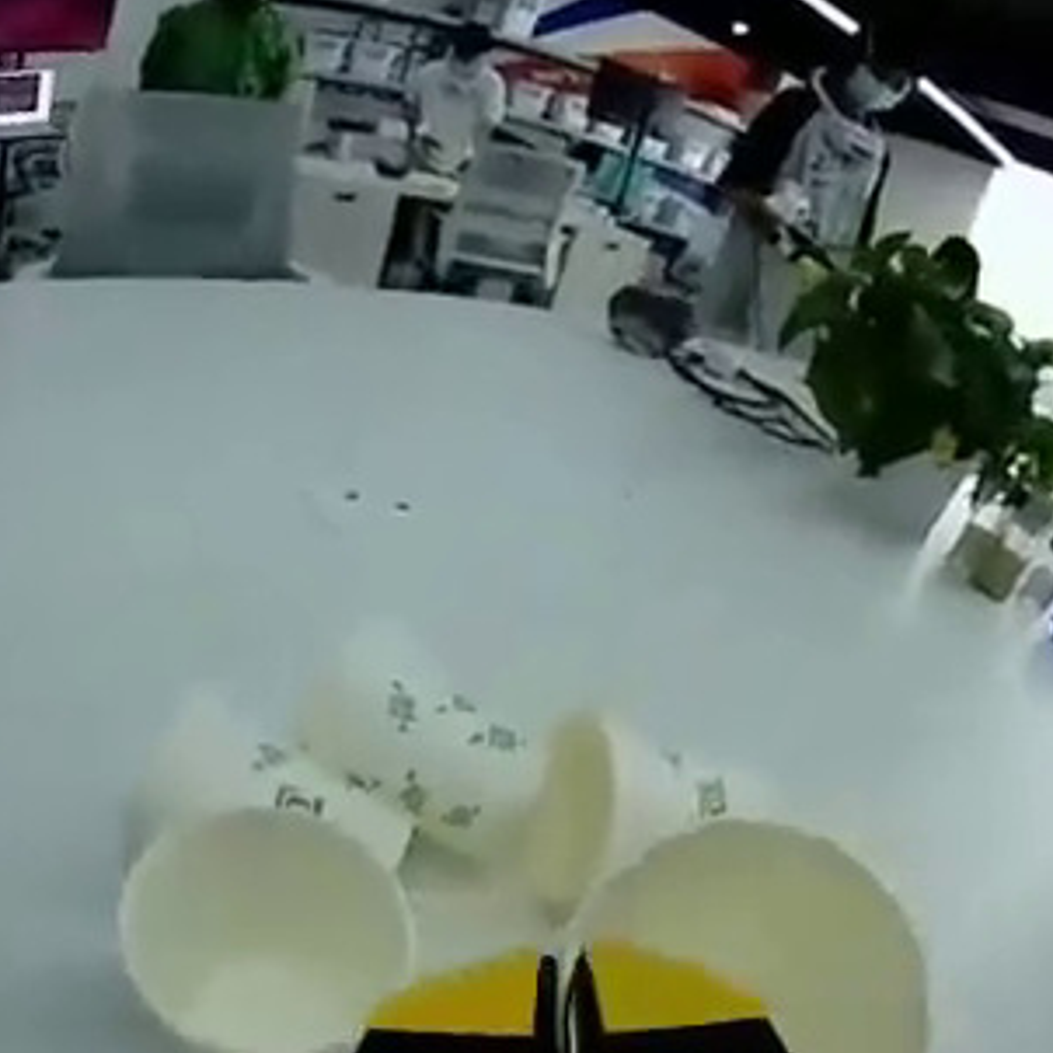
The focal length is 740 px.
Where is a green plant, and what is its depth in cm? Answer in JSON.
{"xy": [922, 371], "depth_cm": 62.0}
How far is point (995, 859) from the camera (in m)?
0.37
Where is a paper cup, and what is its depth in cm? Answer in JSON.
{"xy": [765, 904], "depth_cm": 12.6}
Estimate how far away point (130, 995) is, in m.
0.19
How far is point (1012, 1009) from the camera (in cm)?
27.9
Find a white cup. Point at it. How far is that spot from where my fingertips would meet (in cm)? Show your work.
Where the fingertips would meet: pixel (539, 890), depth: about 12.4 cm
White cup: pixel (385, 720), depth: about 25.3 cm
Ahead = object depth - fingertip depth = 25.3 - 12.4 = 12.9 cm
Right of the fingertips: about -5.7 cm
Down from the fingertips: about -1.0 cm
Total distance = sqrt(ahead^2 + right^2 + down^2) = sqrt(12.9^2 + (-5.7)^2 + (-1.0)^2) = 14.1 cm
